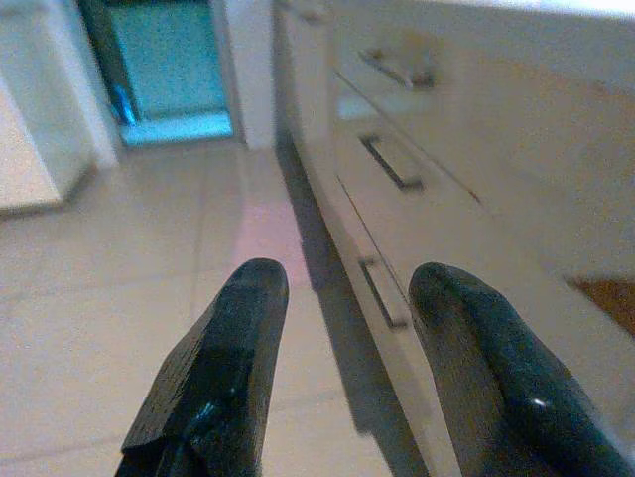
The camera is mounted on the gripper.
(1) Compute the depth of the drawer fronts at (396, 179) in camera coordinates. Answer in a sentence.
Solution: From where the picture was taken, the drawer fronts at (396, 179) is about 567 millimeters away.
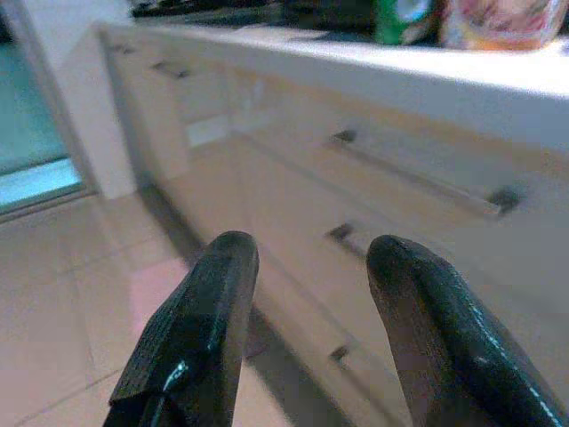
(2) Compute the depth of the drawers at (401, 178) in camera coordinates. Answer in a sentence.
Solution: From where the picture was taken, the drawers at (401, 178) is about 357 millimeters away.
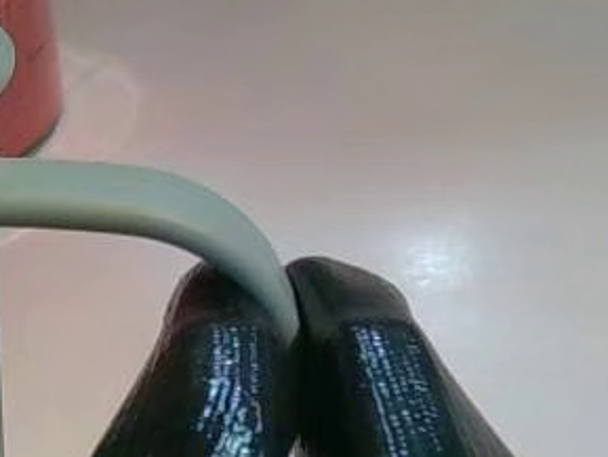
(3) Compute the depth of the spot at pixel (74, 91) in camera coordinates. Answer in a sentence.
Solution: From where the picture was taken, the spot at pixel (74, 91) is about 281 millimeters away.
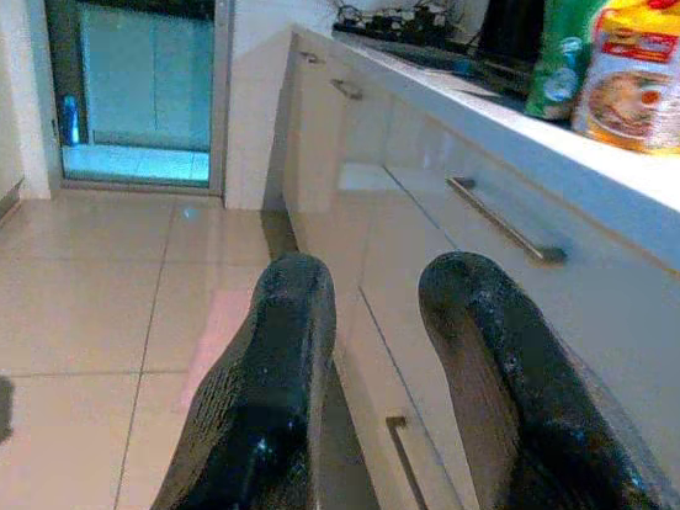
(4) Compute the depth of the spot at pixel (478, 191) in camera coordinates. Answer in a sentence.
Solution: From where the picture was taken, the spot at pixel (478, 191) is about 562 millimeters away.
